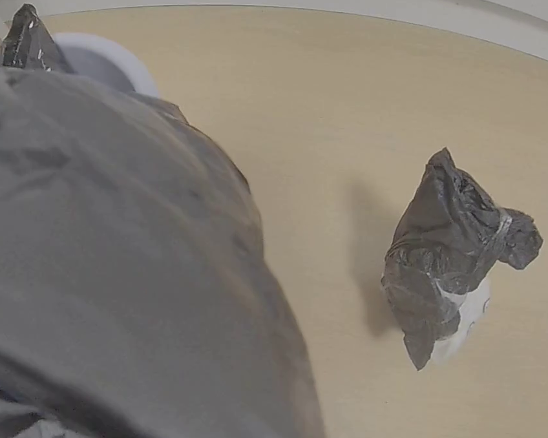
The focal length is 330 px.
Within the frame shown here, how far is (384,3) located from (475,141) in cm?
26.9

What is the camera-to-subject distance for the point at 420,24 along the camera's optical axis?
1.751 ft

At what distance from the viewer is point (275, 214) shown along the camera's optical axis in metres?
0.383

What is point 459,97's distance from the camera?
1.549ft

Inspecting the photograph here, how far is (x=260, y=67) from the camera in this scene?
1.572 ft

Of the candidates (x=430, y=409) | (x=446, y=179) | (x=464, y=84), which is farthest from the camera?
(x=464, y=84)

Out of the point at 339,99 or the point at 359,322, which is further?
the point at 339,99

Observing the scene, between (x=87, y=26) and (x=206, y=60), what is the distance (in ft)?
0.948

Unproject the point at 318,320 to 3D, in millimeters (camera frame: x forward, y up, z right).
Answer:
(339, -100, 48)

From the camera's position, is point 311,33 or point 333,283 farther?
point 311,33

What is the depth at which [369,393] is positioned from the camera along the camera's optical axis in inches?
12.30

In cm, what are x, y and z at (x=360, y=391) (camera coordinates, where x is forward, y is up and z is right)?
(31.3, -16.5, 9.0)

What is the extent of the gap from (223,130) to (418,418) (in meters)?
0.394

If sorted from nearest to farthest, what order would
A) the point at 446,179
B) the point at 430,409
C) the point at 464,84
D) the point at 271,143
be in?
1. the point at 446,179
2. the point at 430,409
3. the point at 271,143
4. the point at 464,84

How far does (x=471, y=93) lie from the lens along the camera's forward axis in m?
0.477

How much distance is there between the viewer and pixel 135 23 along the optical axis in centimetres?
53.0

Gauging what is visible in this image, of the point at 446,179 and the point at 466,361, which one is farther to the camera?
the point at 466,361

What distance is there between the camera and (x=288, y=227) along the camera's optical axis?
37.8cm

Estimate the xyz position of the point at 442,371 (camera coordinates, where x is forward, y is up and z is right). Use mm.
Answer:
(324, -151, 178)

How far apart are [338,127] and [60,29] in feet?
1.902

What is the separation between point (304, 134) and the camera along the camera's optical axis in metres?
0.430

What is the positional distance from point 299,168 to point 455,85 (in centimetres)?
29.5

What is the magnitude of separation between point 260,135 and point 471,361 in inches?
13.89
